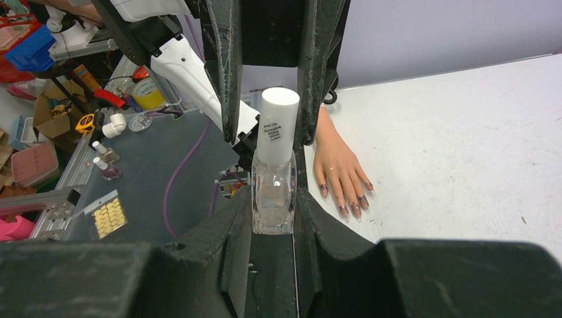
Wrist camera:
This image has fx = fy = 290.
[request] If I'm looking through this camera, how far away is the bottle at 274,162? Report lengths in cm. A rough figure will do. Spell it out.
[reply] thirteen centimetres
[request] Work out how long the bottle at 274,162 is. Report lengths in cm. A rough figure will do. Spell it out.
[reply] seven centimetres
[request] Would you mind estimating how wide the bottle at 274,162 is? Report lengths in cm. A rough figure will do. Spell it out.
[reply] two centimetres
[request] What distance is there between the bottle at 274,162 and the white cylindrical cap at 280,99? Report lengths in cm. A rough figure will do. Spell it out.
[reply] three centimetres
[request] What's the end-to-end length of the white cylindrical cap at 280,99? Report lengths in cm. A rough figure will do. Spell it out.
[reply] three centimetres
